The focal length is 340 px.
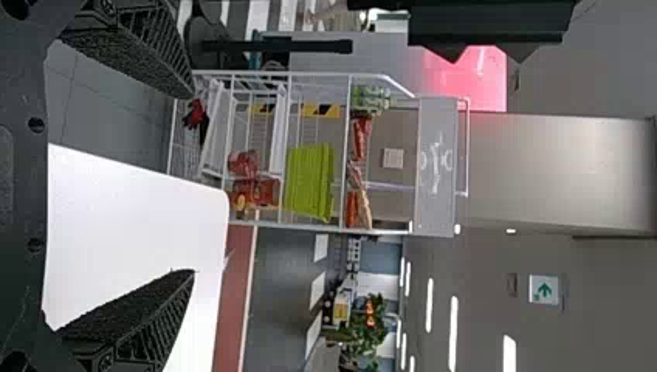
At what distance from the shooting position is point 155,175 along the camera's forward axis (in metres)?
0.37

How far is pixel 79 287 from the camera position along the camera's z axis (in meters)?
0.28

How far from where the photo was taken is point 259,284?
135.97 inches

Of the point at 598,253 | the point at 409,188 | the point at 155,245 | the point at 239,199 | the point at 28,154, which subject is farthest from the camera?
the point at 598,253

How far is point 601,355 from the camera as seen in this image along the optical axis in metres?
2.35

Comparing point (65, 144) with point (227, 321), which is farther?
point (227, 321)

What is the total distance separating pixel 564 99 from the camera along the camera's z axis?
3.14 metres

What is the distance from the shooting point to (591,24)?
9.697 ft

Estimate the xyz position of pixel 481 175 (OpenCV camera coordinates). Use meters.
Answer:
(0.946, -0.054, 2.078)

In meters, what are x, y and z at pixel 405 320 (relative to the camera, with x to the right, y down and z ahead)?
(2.455, 4.355, 10.739)

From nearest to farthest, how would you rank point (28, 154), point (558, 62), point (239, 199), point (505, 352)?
point (28, 154) < point (239, 199) < point (558, 62) < point (505, 352)

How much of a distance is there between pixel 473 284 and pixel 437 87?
13.125ft

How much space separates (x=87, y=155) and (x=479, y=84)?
2372mm

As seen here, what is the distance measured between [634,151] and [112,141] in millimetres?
2773

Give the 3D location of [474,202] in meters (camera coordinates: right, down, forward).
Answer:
(0.898, 0.109, 2.056)

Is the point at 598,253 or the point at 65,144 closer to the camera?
the point at 65,144

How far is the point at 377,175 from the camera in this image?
217.0 cm

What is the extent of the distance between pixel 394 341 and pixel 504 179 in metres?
10.00

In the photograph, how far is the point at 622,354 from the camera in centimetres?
217.3

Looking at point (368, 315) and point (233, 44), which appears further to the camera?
point (368, 315)

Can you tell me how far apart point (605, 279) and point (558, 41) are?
178.7 centimetres

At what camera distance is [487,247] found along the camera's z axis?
4.76 m

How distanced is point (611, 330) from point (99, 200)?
120.94 inches
